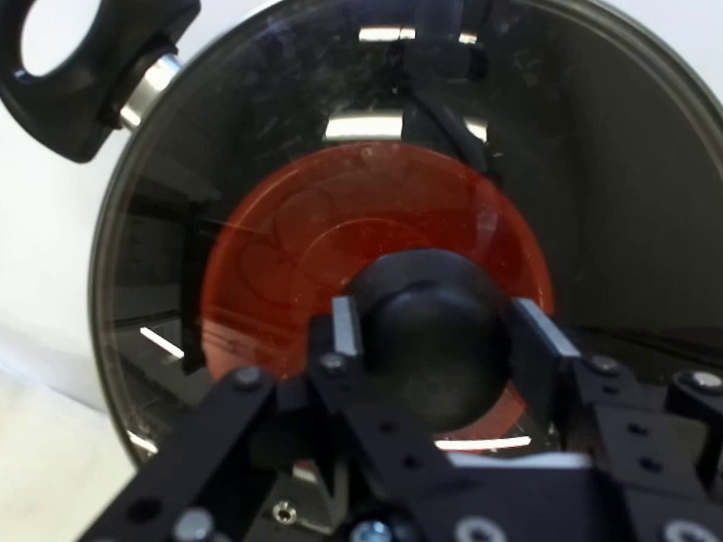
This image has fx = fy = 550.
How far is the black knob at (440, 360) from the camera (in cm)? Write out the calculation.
Real size: about 5.4 cm
Endpoints: (416, 249), (455, 430)
Size in the image = sqrt((455 - 416)^2 + (430 - 249)^2) = 185 px
Distance from the camera = focal length * real size / size in the image = 550 * 5.4 / 185 = 16.1 cm
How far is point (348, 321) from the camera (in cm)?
14.9
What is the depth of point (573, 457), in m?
0.101
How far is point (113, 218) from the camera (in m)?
0.208
